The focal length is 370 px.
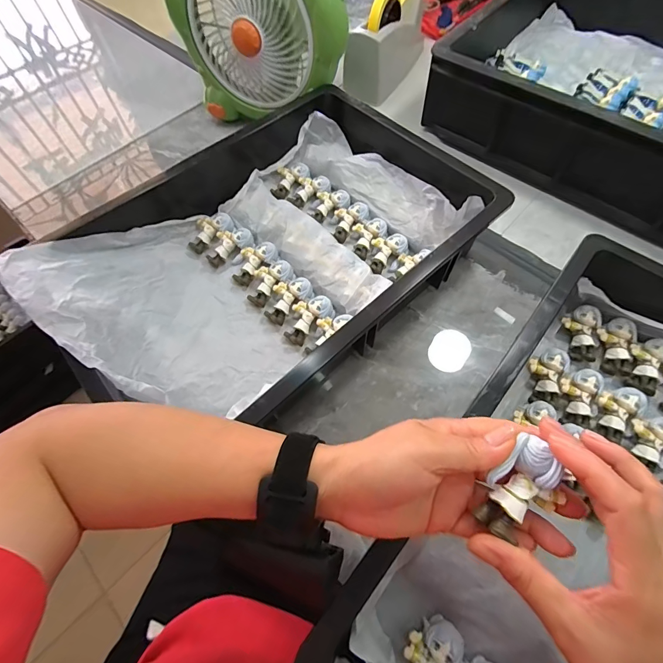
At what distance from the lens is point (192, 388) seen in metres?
0.387

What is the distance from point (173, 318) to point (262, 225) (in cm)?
16.0

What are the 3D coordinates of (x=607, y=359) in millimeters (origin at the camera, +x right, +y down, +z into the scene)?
(291, 29, 392)

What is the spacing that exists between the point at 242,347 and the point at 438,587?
28.8cm

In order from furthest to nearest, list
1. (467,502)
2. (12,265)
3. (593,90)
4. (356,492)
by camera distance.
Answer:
1. (593,90)
2. (12,265)
3. (467,502)
4. (356,492)

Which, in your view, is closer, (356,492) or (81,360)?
(356,492)

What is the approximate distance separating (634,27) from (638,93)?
0.641 ft

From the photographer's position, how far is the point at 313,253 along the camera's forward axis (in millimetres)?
446

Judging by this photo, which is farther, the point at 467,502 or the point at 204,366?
the point at 204,366

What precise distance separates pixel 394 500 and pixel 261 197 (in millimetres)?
401

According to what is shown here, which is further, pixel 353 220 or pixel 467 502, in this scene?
pixel 353 220

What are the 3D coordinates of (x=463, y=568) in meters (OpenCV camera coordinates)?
(0.112, 0.200, 0.324)

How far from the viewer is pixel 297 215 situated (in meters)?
0.468

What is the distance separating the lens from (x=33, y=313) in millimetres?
347

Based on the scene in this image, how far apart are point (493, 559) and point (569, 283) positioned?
0.253m

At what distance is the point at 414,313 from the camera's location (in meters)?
0.438

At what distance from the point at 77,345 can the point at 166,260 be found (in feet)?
0.527

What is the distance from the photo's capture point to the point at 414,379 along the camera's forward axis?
405mm

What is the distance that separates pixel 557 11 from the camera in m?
0.635

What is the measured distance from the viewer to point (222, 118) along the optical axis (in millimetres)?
623

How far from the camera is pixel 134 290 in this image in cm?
41.6

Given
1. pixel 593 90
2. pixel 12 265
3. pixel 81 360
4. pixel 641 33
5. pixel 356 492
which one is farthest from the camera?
pixel 641 33

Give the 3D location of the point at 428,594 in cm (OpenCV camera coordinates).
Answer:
(8.0, 21.7, 31.7)
